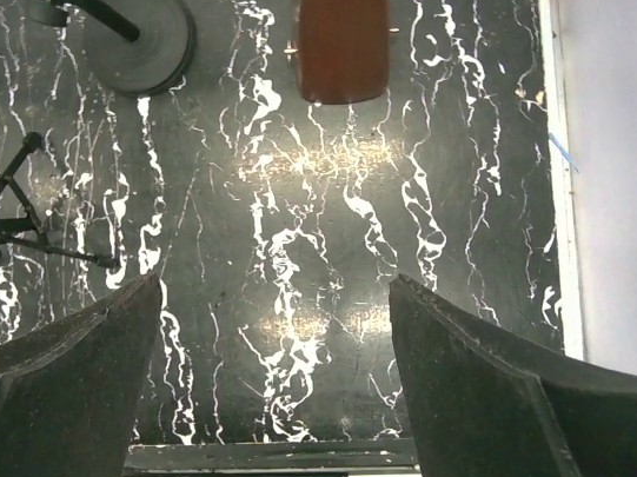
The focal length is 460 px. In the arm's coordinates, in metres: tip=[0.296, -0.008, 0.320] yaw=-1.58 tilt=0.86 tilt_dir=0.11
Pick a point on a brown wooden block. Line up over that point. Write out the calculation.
Brown wooden block: at (340, 1)
Going straight down, the gripper lands at: (318, 238)
Gap right in the picture: about 0.021 m
Gap up in the picture: about 0.159 m
Picture right, in the arm's axes = (cos(yaw), sin(yaw)) = (cos(-1.58), sin(-1.58)) = (-0.009, -1.000)
Picture up, in the arm's axes = (-sin(yaw), cos(yaw)) = (1.000, -0.009)
Move = gap right * picture right + gap up * picture up = 0.021 * (-0.009, -1.000) + 0.159 * (1.000, -0.009) = (0.159, -0.022) m
Goal = tip + move = (0.296, -0.008) + (0.159, -0.022) = (0.455, -0.030) m
Distance to move = sqrt(0.159^2 + (-0.022)^2) = 0.161 m
Already lined up (within 0.02 m)? 0.161 >= 0.02, so no
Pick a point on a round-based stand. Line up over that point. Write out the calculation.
Round-based stand: at (144, 66)
Going straight down, the gripper lands at: (318, 238)
Gap right in the picture: about -0.171 m
Gap up in the picture: about 0.167 m
Picture right, in the arm's axes = (cos(yaw), sin(yaw)) = (cos(-1.58), sin(-1.58)) = (-0.009, -1.000)
Picture up, in the arm's axes = (-sin(yaw), cos(yaw)) = (1.000, -0.009)
Move = gap right * picture right + gap up * picture up = -0.171 * (-0.009, -1.000) + 0.167 * (1.000, -0.009) = (0.169, 0.169) m
Goal = tip + move = (0.296, -0.008) + (0.169, 0.169) = (0.465, 0.161) m
Distance to move = sqrt(0.169^2 + 0.169^2) = 0.239 m
Already lined up (within 0.02 m)? 0.239 >= 0.02, so no
